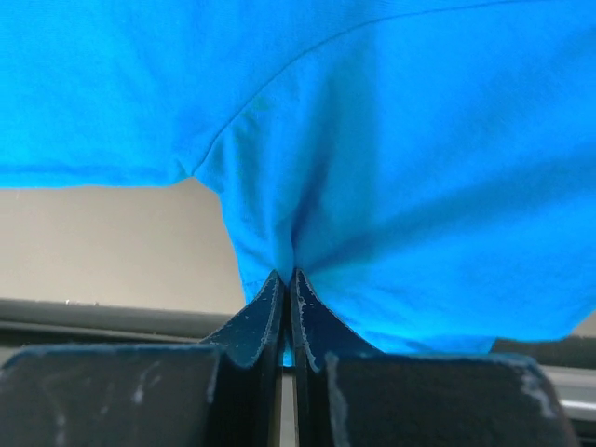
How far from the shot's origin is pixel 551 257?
0.429 ft

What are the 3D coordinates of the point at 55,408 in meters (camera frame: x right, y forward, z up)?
(-0.020, 0.030, -0.015)

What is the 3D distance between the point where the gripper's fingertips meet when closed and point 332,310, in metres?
0.03

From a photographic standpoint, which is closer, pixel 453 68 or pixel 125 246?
pixel 453 68

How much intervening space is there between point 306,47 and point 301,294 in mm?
77

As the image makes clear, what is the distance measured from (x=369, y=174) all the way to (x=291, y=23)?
54 mm

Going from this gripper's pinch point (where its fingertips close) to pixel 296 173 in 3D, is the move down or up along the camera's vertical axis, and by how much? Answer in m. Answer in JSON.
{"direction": "up", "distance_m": 0.039}

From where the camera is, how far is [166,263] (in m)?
0.17

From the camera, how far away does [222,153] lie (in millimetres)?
132

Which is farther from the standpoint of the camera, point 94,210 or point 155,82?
point 94,210

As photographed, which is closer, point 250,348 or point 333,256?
point 250,348

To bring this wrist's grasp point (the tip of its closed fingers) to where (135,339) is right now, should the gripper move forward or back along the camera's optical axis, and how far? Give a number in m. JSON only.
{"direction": "forward", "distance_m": 0.071}

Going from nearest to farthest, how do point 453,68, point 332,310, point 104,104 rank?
point 453,68 → point 104,104 → point 332,310

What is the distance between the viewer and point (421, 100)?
11.5cm

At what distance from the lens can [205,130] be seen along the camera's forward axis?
13.1cm

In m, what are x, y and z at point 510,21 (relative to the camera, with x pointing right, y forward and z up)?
(0.061, 0.103, 0.058)

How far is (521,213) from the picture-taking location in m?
0.12

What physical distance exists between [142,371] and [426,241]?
119mm

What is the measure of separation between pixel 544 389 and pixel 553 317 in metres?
0.14

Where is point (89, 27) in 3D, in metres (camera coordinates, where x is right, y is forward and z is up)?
(-0.070, 0.121, 0.067)

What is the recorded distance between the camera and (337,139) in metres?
0.12

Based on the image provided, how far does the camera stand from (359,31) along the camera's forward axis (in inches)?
4.30

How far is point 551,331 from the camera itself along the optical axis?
0.15m

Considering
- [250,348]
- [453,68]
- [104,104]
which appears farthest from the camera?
[104,104]

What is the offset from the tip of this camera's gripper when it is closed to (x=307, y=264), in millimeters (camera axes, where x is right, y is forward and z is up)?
(8, -1, 5)

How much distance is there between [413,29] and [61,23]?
0.379 ft

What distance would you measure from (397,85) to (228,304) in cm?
12.1
